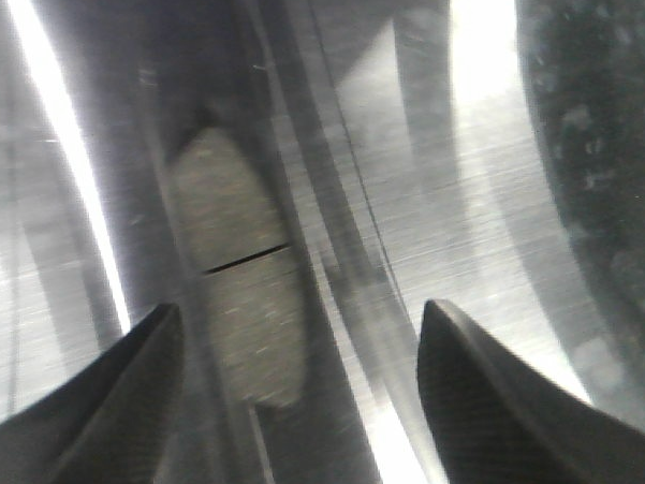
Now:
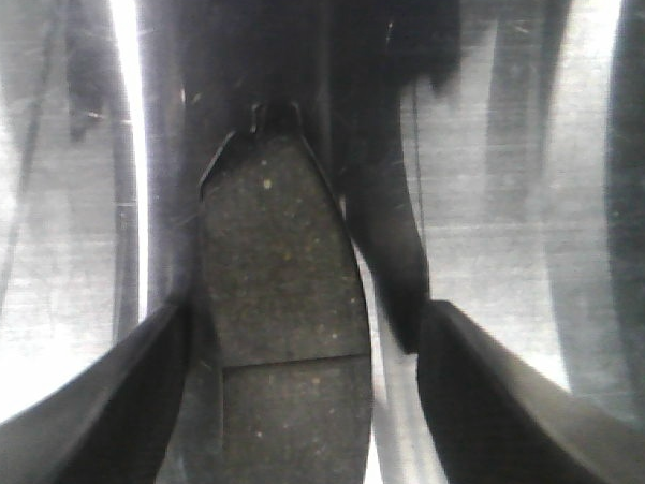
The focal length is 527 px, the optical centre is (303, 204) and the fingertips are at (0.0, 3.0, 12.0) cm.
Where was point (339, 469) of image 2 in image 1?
[285, 322]
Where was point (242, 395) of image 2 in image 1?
[215, 288]
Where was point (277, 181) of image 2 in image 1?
[207, 150]
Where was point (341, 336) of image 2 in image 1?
[267, 236]
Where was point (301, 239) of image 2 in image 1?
[229, 181]
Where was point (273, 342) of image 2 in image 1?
[228, 250]
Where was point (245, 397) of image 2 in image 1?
[218, 289]
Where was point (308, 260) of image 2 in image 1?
[236, 193]
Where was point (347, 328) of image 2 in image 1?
[269, 230]
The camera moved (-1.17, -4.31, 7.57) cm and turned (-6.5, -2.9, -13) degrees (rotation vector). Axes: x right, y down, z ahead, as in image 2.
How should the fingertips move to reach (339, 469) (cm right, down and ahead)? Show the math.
In image 1: (285, 322)
Lens distortion: small
Corrected for the turn = (285, 322) rotated by (6.5, 2.9, 13) degrees = (293, 257)
Shift in y = 257 - 469 = -212 px
Pixels from centre = 257 - 204 = 53 px
Depth = (focal length · move down - pixels from centre · move ahead) / shift = (527 · (-4.31) - 53 · 7.57) / (-212) = (-2271.37 - 401.21) / (-212) = -2672.58 / (-212) = 12.6 cm
Right of the camera = (x - centre x) · depth / focal length = (339 - 303) · 12.6 / 527 = 0.9 cm
Down from the camera = (y - centre y) · depth / focal length = (469 - 204) · 12.6 / 527 = 6.3 cm
From the fingertips = (right, down, depth) - fingertips = (0.9, 6.3, 12.6) - (0.0, 3.0, 12.0) = (0.9, 3.3, 0.6) cm
Is that point where the fingertips would close? no
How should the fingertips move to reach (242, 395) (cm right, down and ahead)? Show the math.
In image 1: (215, 288)
Lens distortion: small
Corrected for the turn = (215, 288) rotated by (6.5, 2.9, 13) degrees = (233, 209)
Shift in y = 209 - 395 = -186 px
Pixels from centre = 209 - 204 = 5 px
Depth = (focal length · move down - pixels from centre · move ahead) / shift = (527 · (-4.31) - 5 · 7.57) / (-186) = (-2271.37 - 37.85) / (-186) = -2309.22 / (-186) = 12.4 cm
Right of the camera = (x - centre x) · depth / focal length = (242 - 303) · 12.4 / 527 = -1.4 cm
Down from the camera = (y - centre y) · depth / focal length = (395 - 204) · 12.4 / 527 = 4.5 cm
From the fingertips = (right, down, depth) - fingertips = (-1.4, 4.5, 12.4) - (0.0, 3.0, 12.0) = (-1.4, 1.5, 0.4) cm
Is that point where the fingertips would close? maybe
